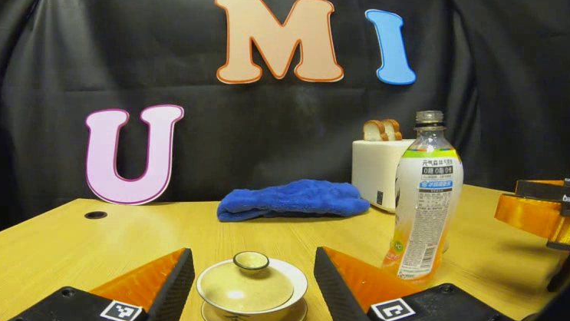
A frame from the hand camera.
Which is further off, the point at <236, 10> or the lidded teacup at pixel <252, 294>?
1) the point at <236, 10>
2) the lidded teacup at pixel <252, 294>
1
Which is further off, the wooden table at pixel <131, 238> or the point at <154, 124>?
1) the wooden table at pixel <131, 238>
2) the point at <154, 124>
2
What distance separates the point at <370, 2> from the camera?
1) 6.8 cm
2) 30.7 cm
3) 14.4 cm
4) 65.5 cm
4
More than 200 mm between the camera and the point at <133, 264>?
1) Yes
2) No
1
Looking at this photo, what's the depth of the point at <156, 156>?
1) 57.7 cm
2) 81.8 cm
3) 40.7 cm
1
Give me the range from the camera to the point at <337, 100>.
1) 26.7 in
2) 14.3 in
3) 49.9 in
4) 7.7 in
1
